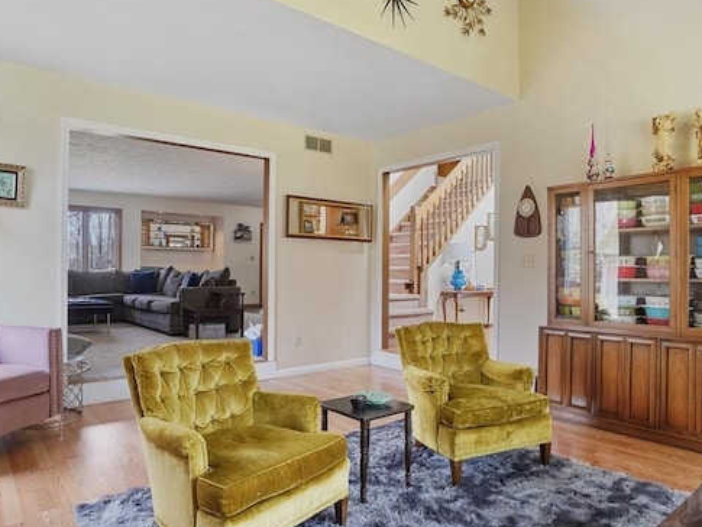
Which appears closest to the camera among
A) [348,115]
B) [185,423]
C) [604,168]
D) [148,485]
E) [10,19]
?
[185,423]

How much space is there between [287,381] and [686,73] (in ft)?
13.7

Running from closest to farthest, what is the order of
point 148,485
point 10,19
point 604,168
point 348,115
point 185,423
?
1. point 185,423
2. point 148,485
3. point 10,19
4. point 604,168
5. point 348,115

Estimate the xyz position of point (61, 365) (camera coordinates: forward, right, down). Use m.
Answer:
(3.22, -1.91, 0.68)

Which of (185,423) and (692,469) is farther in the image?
(692,469)

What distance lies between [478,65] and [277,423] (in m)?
3.28

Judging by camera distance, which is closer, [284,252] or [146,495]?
[146,495]

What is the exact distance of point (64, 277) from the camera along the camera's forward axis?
12.6 feet

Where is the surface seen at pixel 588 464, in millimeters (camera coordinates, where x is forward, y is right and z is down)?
(2895, 1378, 1166)

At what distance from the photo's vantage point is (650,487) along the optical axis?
8.41 ft

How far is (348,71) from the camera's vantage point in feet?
12.4

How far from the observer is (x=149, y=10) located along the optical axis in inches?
114

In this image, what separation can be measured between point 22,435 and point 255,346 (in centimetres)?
238

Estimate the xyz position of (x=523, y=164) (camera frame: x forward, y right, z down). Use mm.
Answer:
(4491, 1534, -881)

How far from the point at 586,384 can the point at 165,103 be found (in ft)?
13.5

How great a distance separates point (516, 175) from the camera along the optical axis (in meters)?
4.55

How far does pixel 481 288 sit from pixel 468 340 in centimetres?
504

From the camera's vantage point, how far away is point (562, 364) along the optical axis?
3816mm

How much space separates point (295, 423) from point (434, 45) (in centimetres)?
288

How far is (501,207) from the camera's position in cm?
463

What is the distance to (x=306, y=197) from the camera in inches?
210

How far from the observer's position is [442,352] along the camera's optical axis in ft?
10.5

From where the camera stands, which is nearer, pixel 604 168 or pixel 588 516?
pixel 588 516
